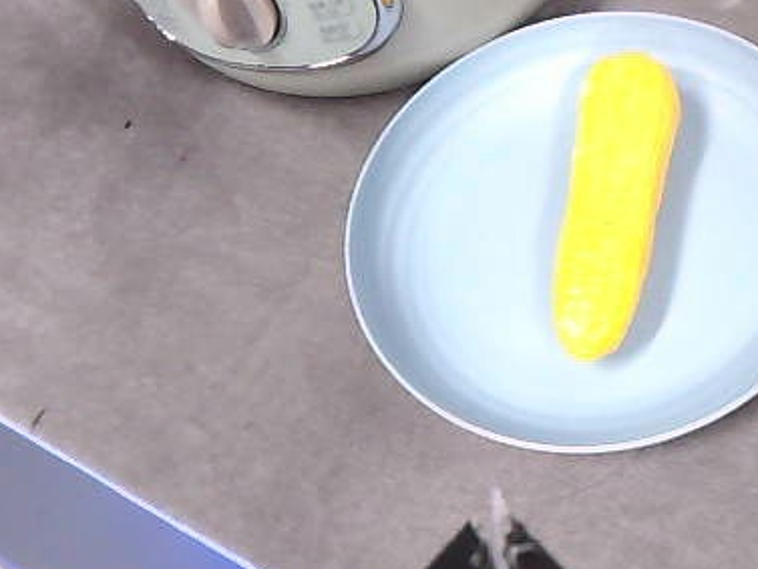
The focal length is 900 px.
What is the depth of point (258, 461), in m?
0.374
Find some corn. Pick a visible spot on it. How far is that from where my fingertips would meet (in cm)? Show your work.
Where the fingertips would meet: pixel (493, 541), depth ≈ 13.4 cm
Corn: pixel (628, 117), depth ≈ 35.3 cm
Ahead = object depth − fingertip depth = 35.3 − 13.4 = 21.9 cm
Right of the fingertips ≈ 5.2 cm
Down from the fingertips ≈ -12.3 cm
Distance = √(ahead² + right² + down²) = √(21.9² + 5.2² + (-12.3)²) = 25.7 cm
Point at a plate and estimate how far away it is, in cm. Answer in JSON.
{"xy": [463, 183], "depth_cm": 40.1}
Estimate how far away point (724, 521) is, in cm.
32.6
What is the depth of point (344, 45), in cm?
37.7
